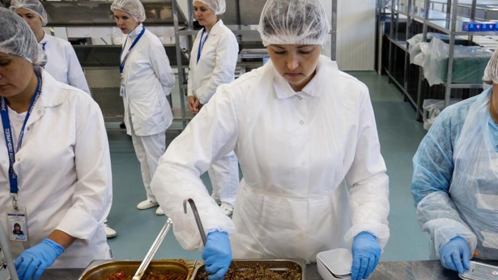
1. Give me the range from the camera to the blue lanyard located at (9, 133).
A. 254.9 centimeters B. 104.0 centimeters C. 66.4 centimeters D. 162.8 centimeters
D. 162.8 centimeters
